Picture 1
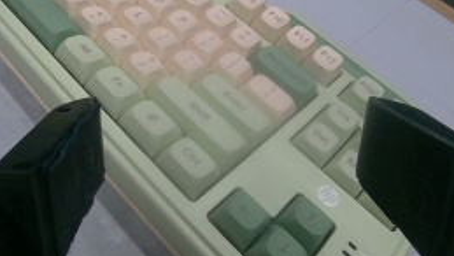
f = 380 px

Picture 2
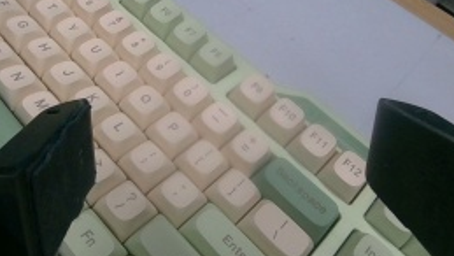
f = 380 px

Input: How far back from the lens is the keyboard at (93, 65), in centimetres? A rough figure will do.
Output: Approximately 18 cm
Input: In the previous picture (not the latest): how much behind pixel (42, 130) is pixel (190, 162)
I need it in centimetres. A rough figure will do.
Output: Approximately 7 cm
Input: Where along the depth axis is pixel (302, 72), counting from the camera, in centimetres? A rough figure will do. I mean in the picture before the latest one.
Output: Approximately 20 cm
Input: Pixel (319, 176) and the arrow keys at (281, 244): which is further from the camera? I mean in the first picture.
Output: Pixel (319, 176)
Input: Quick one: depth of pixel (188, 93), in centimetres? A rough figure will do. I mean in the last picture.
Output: Approximately 18 cm
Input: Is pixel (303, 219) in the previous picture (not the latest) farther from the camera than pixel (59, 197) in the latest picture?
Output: Yes
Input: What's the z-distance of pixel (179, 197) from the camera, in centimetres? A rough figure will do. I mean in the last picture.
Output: Approximately 15 cm
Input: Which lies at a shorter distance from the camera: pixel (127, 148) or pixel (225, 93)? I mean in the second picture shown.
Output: Pixel (127, 148)
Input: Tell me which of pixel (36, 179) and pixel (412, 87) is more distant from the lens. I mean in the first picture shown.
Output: Pixel (412, 87)
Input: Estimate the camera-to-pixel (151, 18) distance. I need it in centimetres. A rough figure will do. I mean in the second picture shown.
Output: Approximately 20 cm
